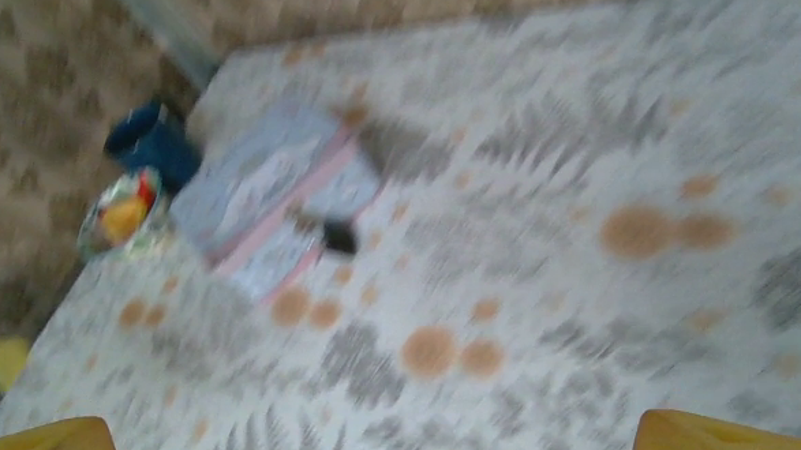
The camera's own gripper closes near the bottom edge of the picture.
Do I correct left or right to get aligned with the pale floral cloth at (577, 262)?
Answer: right
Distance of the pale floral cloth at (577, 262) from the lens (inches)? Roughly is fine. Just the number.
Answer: 15
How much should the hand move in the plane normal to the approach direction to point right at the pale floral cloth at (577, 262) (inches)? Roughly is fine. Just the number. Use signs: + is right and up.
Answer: [6, -4]
